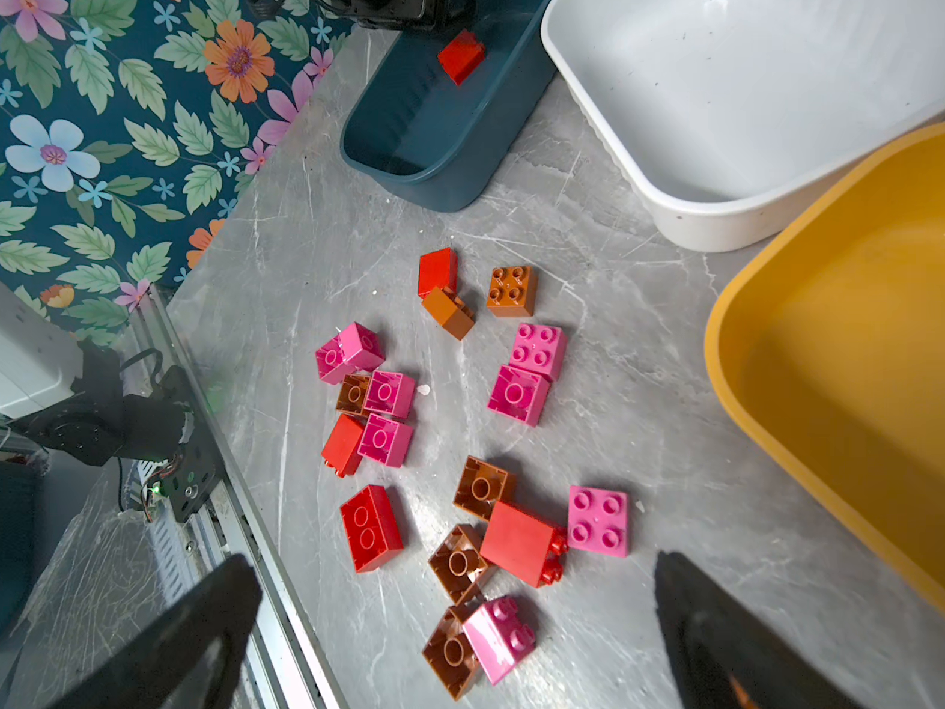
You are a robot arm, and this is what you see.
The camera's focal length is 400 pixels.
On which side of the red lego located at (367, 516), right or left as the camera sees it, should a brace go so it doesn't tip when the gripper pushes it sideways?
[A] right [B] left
B
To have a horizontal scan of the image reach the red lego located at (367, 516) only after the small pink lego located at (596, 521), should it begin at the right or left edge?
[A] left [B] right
B
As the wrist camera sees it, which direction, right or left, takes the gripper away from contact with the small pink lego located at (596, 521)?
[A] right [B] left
B
